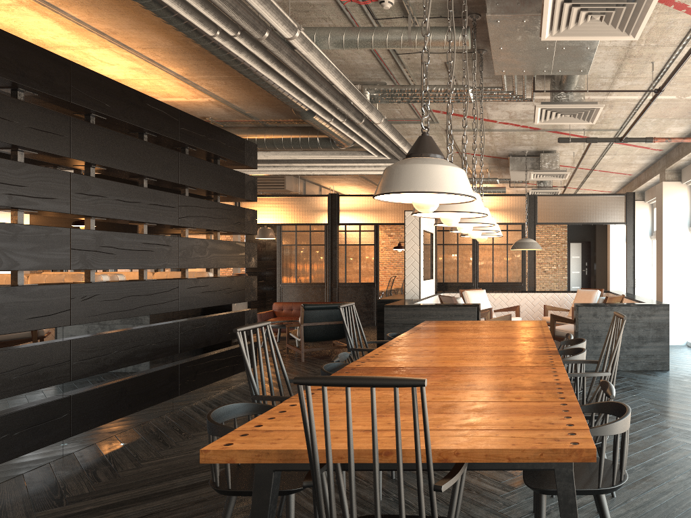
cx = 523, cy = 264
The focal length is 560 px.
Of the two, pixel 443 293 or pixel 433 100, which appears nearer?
pixel 433 100

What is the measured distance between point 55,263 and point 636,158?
780cm

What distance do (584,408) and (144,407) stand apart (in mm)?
4059

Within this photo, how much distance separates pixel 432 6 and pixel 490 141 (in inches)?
168

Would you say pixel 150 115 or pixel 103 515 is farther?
pixel 150 115

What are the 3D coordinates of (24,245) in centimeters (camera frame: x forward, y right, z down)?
(352, -313, -12)

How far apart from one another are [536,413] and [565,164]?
27.2ft

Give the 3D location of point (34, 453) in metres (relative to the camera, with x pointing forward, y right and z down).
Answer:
(3.65, -3.18, 1.23)

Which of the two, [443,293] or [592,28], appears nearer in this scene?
[592,28]

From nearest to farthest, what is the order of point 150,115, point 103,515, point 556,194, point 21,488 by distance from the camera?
1. point 103,515
2. point 21,488
3. point 150,115
4. point 556,194

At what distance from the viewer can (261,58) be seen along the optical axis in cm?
378

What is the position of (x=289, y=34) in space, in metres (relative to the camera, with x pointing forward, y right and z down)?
(3.36, -1.40, -1.38)

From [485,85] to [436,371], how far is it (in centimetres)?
359

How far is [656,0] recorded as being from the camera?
2955 mm

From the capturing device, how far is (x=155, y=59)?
15.9ft

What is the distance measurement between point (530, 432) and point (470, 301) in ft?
25.1

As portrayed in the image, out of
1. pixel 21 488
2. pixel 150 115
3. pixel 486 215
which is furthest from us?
pixel 150 115

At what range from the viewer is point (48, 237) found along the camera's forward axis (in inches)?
146

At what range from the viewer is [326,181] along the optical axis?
11.9m

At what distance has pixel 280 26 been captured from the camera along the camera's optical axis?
3.24 m

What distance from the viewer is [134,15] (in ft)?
13.1

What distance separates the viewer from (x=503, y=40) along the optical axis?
385 centimetres

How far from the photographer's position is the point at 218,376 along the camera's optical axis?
5.76 m
